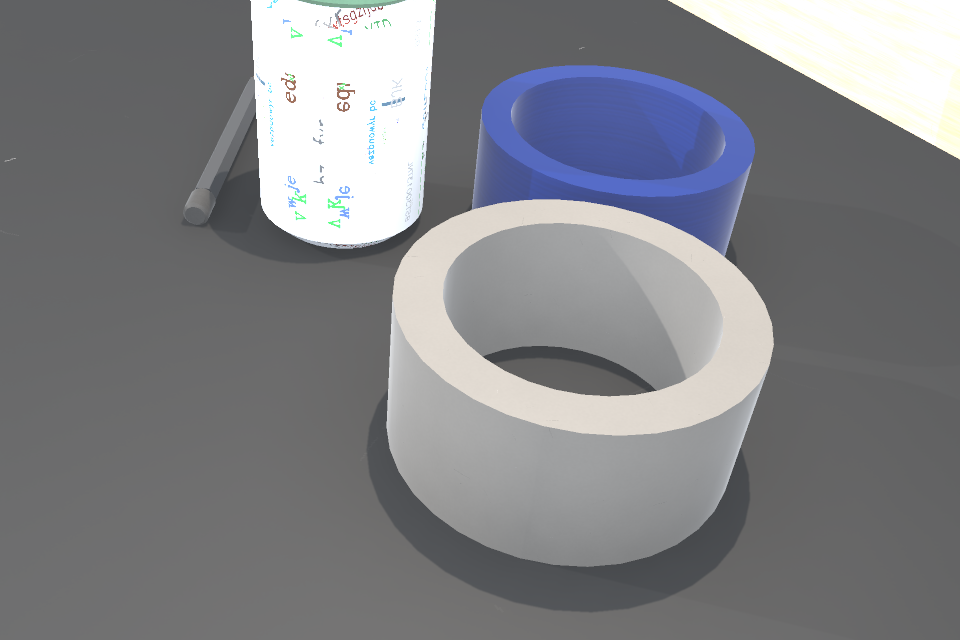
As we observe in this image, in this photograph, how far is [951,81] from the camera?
0.829m

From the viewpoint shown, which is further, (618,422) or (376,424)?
(376,424)

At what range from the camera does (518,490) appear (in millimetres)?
250

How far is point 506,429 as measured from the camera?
0.786 feet

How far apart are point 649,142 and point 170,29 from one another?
25.2cm

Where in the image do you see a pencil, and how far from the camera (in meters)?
(221, 158), 0.392 meters

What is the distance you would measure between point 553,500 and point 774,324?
0.465 feet

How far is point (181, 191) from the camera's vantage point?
387mm

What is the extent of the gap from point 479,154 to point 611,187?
5.7 centimetres

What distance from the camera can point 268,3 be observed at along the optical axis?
1.038 feet

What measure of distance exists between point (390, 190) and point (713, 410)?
154mm

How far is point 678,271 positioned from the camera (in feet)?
0.972

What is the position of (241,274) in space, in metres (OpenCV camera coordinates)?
(-0.082, -0.016, 0.349)

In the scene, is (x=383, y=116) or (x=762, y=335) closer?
(x=762, y=335)

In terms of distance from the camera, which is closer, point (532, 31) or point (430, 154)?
point (430, 154)

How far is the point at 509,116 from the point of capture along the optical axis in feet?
1.166

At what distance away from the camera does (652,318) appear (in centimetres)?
31.2

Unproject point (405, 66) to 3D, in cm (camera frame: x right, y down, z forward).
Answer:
(-2.4, -8.2, 32.7)
